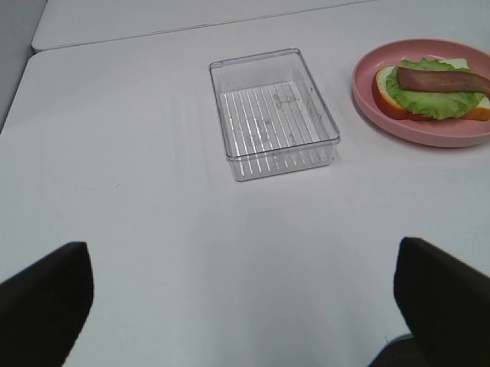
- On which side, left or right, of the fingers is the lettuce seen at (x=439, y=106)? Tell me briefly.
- My answer: right.
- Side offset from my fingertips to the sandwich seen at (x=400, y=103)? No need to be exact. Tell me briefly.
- Should be 21 cm to the right.
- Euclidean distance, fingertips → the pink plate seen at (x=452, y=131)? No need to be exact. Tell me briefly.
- Estimated at 45 cm.
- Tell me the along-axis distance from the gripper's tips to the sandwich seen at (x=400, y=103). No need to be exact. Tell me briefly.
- Still 38 cm.
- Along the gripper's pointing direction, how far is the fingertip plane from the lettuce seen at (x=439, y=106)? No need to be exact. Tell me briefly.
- Still 37 cm.
